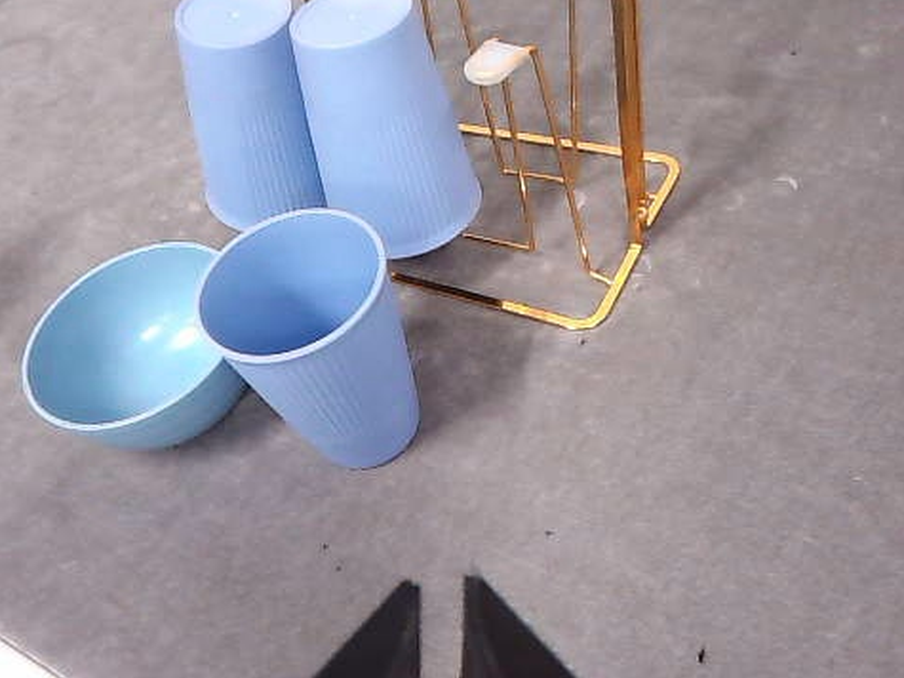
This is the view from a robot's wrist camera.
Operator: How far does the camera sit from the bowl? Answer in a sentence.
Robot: Judging by eye, the bowl is 18.7 in from the camera.
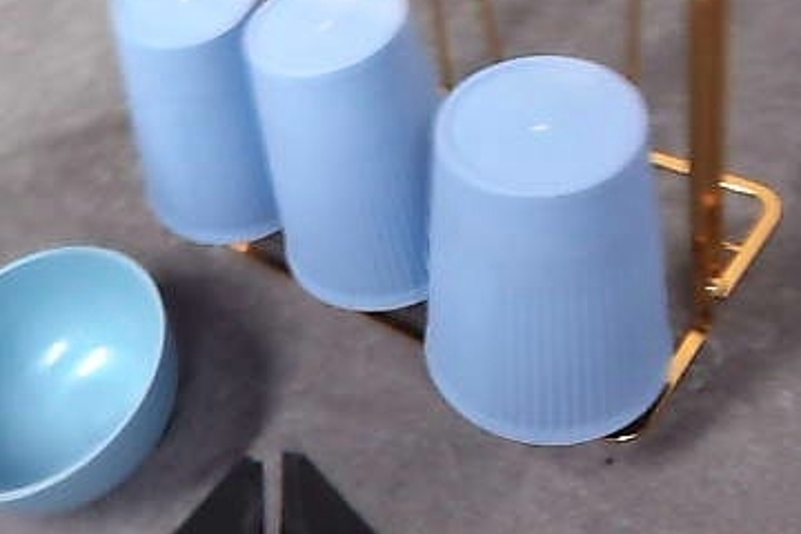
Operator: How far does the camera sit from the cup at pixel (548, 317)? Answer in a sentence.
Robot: Judging by eye, the cup at pixel (548, 317) is 11.2 in from the camera.
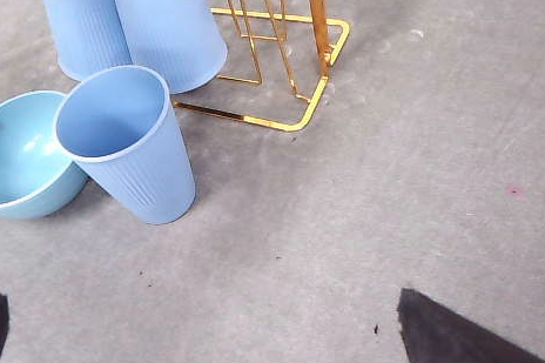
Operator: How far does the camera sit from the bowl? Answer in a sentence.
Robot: Judging by eye, the bowl is 18.7 in from the camera.
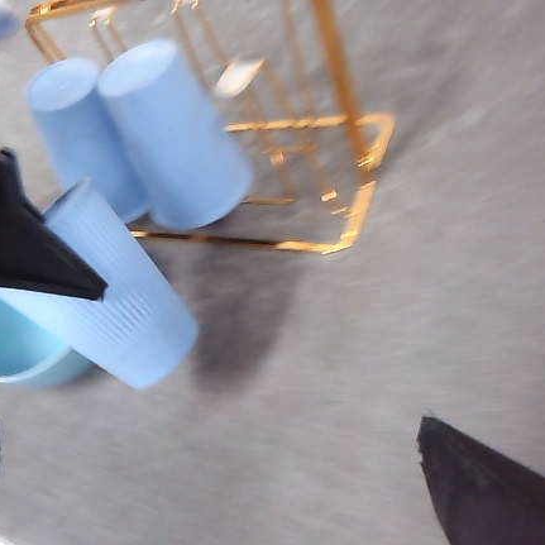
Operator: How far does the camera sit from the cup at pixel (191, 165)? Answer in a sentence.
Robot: Judging by eye, the cup at pixel (191, 165) is 15.0 in from the camera.
